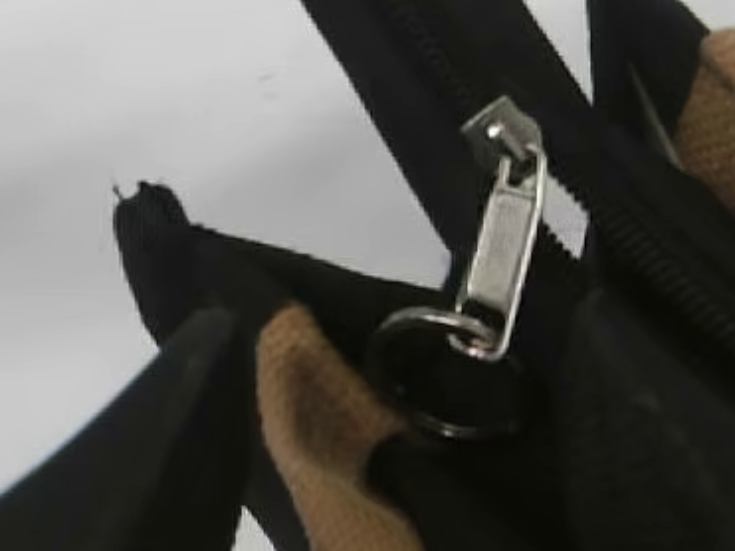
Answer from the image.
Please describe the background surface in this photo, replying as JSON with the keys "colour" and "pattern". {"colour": "white or light grey", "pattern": "plain"}
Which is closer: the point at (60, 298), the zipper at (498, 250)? zipper at (498, 250)
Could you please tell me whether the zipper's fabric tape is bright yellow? No, the zipper's fabric tape is black.
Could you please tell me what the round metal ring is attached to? The zipper's pull tab
